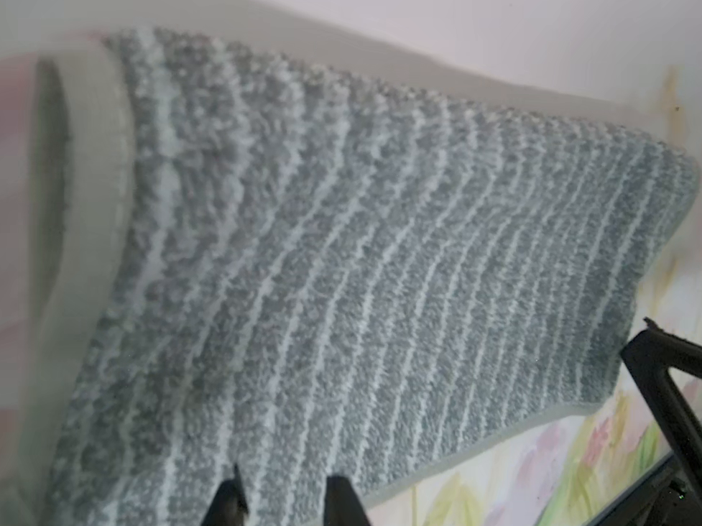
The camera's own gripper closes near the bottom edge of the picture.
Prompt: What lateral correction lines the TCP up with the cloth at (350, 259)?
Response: Right by 0.6 inches.

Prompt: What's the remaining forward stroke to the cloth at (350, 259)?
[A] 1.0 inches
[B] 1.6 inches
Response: B

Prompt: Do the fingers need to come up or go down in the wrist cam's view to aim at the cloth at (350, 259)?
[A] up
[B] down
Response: A

